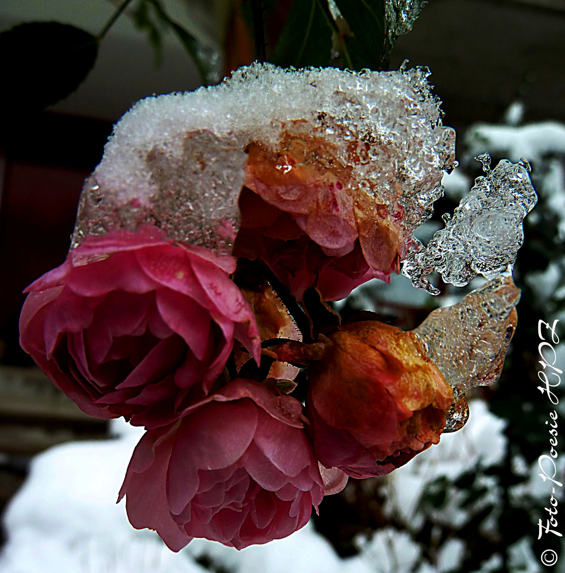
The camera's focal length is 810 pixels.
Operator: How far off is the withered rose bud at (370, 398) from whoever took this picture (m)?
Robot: 0.171 metres
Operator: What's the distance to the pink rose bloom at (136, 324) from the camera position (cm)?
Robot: 16.3 centimetres
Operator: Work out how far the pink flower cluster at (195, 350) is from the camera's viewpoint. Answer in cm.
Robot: 16.1 centimetres
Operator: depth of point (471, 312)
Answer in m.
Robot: 0.192 metres
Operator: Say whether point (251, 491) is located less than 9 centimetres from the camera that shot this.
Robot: nope
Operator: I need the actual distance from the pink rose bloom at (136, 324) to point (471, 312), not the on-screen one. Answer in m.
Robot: 0.080 metres
